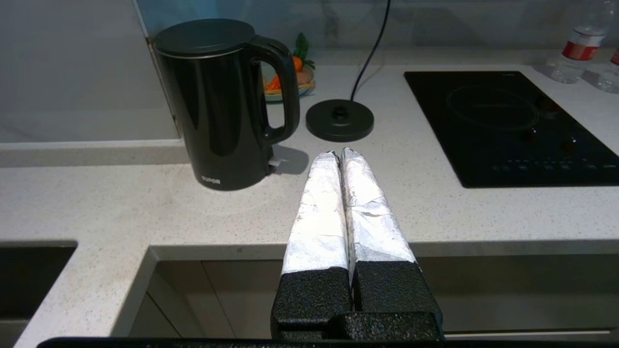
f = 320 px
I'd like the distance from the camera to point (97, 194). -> That's 51.2cm.
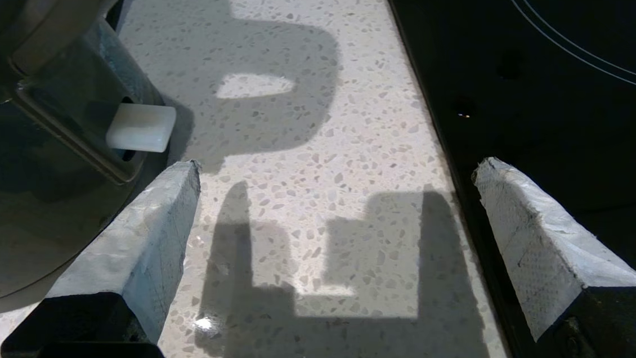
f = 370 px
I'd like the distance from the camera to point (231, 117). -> That's 18.6cm.
